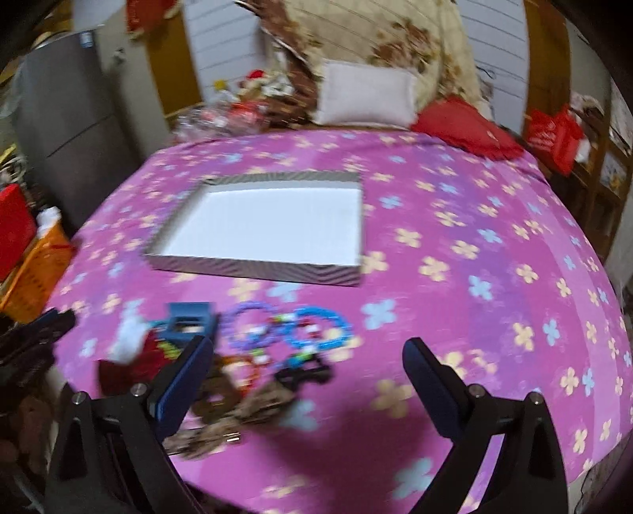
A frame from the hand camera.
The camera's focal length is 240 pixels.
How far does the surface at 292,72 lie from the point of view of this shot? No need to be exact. about 77 cm
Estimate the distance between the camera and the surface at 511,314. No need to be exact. about 22 cm
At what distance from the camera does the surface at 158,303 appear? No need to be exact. about 30 cm
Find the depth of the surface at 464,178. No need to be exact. about 44 cm
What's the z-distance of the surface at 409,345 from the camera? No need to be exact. about 10 cm
